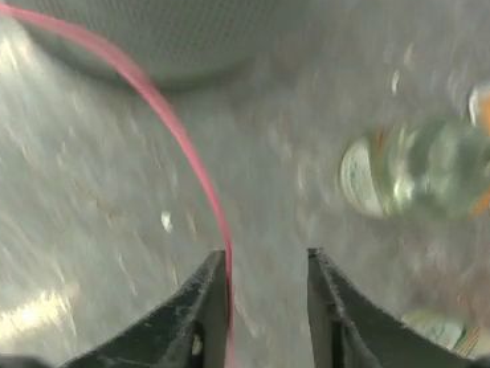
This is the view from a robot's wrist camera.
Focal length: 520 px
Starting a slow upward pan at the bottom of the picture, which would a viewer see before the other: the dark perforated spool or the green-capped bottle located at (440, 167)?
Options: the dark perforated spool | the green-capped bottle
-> the green-capped bottle
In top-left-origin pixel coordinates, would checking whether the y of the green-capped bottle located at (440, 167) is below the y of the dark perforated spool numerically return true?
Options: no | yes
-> no
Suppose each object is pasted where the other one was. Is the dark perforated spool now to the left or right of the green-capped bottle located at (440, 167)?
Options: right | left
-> right
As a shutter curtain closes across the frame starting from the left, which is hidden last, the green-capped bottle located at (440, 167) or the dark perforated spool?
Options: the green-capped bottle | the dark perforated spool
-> the green-capped bottle
